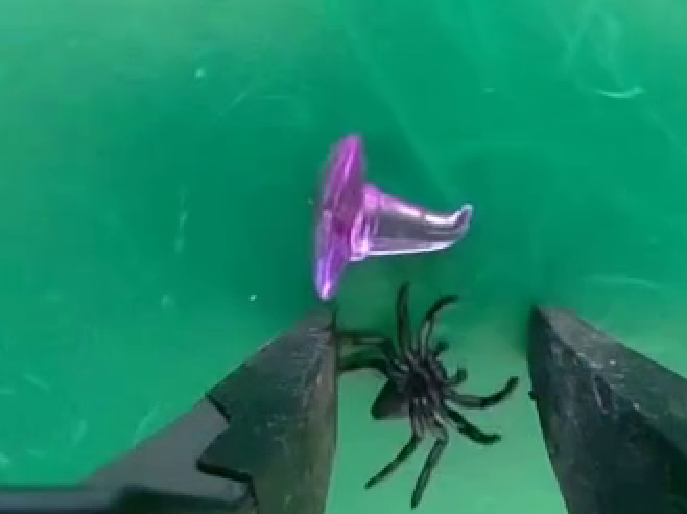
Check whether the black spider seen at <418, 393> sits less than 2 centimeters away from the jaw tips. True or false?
true
